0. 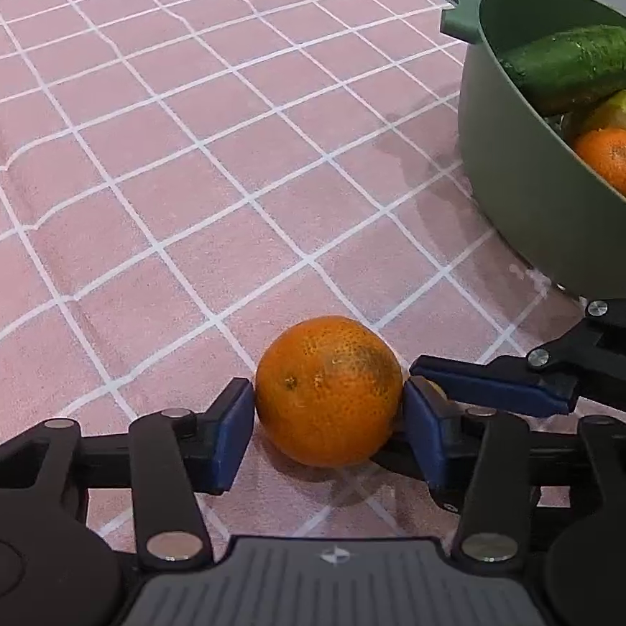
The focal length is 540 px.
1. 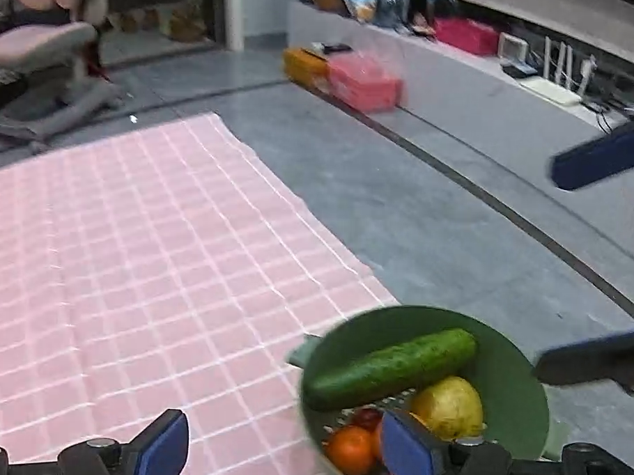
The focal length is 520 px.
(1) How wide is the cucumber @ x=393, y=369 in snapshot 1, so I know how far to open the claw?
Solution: 1.5 in
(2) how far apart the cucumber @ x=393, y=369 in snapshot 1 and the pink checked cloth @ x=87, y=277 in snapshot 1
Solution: 15.7 in
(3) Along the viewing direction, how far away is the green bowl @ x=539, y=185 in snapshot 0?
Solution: 7.7 in
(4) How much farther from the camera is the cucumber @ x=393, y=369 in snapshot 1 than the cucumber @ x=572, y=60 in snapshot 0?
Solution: 7.2 in
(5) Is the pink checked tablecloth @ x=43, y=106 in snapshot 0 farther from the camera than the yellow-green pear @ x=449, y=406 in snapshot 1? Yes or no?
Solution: No
